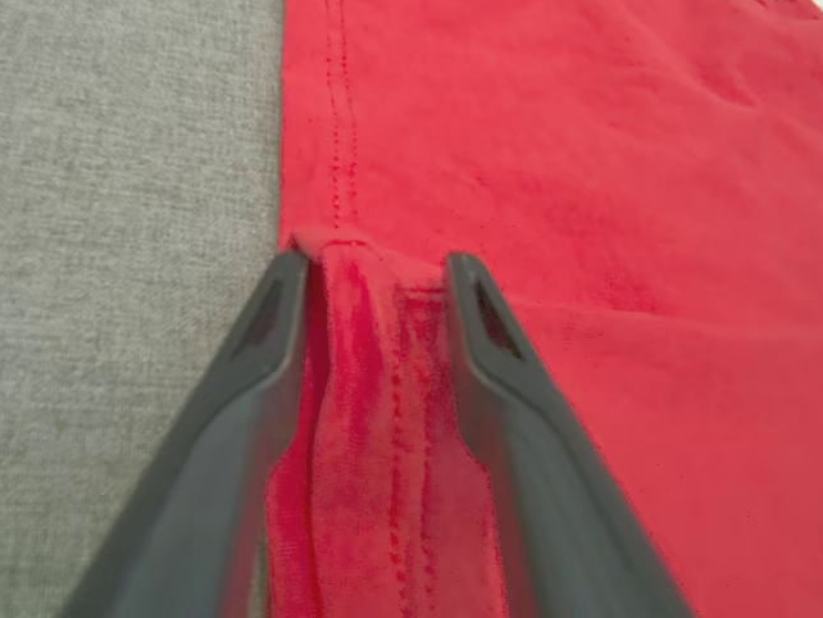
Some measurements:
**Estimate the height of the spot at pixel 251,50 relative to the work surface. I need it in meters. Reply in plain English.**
The spot at pixel 251,50 is 0.000 meters above the work surface.

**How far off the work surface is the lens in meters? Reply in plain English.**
The lens's height over the work surface is 0.111 meters.

